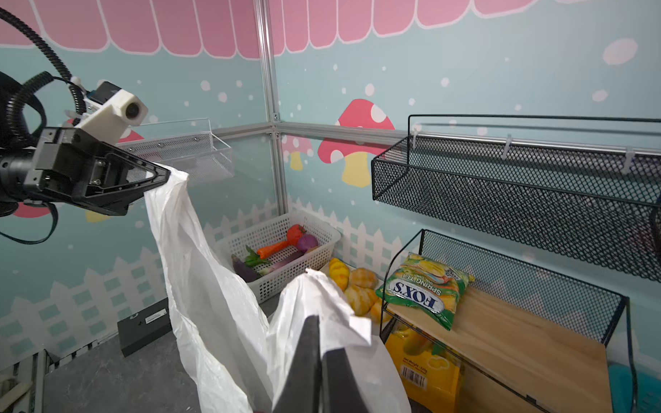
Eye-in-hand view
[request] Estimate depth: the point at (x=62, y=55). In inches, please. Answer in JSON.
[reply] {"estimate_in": 18.6}
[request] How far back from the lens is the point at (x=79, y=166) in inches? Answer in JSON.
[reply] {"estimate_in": 9.8}
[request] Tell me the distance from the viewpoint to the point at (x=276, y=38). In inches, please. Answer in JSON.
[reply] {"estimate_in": 30.0}
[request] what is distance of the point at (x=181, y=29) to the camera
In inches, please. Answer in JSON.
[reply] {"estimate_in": 24.0}
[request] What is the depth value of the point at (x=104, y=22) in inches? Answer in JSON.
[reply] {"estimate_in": 19.8}
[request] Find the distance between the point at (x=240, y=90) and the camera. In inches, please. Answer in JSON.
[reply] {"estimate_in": 30.2}
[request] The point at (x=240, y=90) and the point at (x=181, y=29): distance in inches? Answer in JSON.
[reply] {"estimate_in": 8.1}
